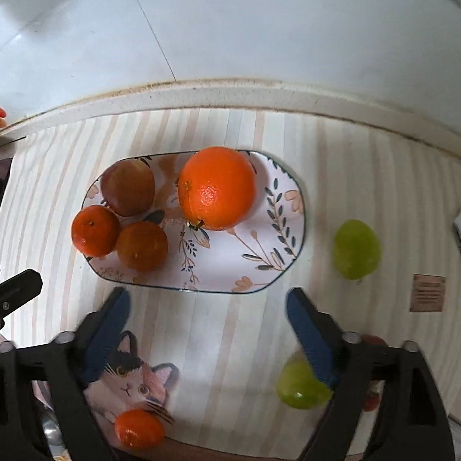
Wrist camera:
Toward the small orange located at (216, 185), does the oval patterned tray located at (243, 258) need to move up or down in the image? up
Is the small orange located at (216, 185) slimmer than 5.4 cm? no
